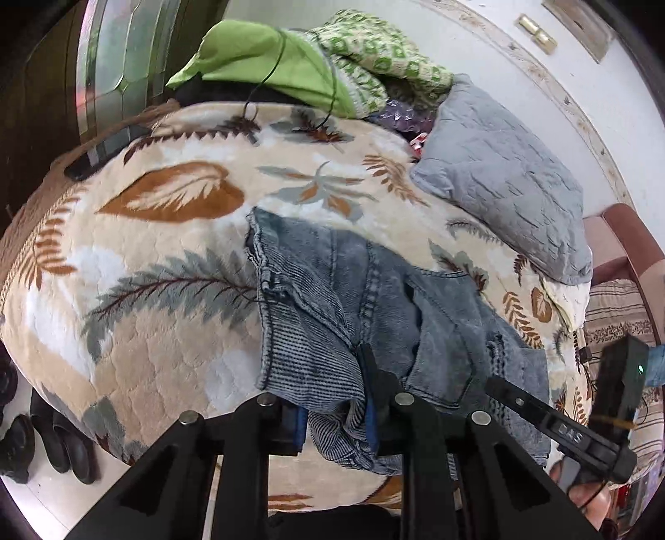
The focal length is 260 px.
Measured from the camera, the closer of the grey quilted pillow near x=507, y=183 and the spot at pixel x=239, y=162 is the spot at pixel x=239, y=162.
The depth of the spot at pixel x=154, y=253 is 7 inches.
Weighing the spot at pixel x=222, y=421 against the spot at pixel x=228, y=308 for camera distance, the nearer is the spot at pixel x=222, y=421.
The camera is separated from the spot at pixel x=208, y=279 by 8 inches.
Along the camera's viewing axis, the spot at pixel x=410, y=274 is 10 inches out.
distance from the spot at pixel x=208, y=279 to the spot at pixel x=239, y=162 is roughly 8 inches
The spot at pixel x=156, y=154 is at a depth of 9 inches.
